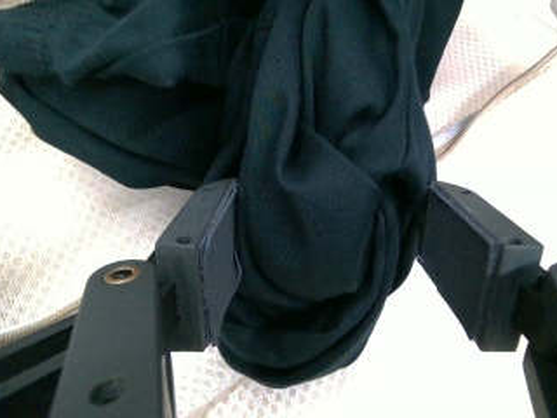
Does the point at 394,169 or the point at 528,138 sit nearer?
the point at 394,169

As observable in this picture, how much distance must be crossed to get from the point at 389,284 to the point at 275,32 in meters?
0.066

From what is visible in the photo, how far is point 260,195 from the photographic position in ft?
0.280

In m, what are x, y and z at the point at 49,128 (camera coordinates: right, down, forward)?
(-0.057, -0.020, 0.099)

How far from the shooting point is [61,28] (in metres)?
0.087

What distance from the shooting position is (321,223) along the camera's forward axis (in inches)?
3.25

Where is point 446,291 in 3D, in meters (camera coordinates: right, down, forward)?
(0.038, 0.019, 0.083)

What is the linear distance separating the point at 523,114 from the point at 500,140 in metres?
0.028

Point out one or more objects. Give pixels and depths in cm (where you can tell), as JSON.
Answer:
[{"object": "mesh", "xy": [44, 227]}, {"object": "garment", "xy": [322, 131], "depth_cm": 9.0}]

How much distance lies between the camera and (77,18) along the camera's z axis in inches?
3.60

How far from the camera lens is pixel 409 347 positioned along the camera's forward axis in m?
0.135

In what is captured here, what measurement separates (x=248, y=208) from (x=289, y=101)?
26 mm

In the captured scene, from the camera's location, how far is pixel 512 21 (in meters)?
0.228

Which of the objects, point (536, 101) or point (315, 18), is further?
point (536, 101)

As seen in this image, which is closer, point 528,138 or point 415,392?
point 415,392

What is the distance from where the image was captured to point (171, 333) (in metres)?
0.068

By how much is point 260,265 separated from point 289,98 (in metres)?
0.039

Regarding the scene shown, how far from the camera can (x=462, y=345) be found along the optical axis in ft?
0.455
